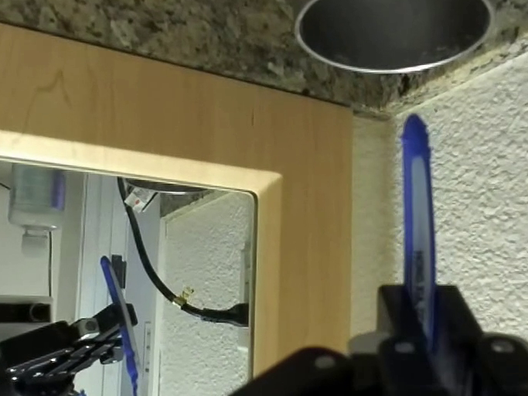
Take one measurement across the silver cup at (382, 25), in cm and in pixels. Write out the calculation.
Real size: about 8.4 cm
Edges: (294, 25), (493, 25)
Size in pixels = 493 - 294 = 199 px
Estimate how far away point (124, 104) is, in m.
0.31
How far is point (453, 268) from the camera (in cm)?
35.5
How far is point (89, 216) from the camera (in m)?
1.63
